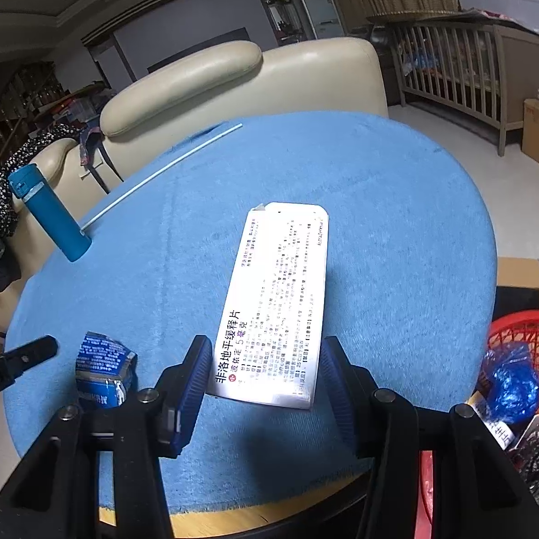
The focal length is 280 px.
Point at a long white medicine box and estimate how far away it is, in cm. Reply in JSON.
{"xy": [276, 306], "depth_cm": 12.1}
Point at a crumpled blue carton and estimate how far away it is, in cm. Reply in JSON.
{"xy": [104, 370], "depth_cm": 21.3}
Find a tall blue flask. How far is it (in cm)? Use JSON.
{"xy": [50, 215], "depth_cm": 41.8}
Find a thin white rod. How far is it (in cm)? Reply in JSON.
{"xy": [162, 170], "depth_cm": 64.7}
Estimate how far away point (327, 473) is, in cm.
13.4
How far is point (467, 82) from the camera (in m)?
1.16
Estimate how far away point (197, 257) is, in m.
0.33
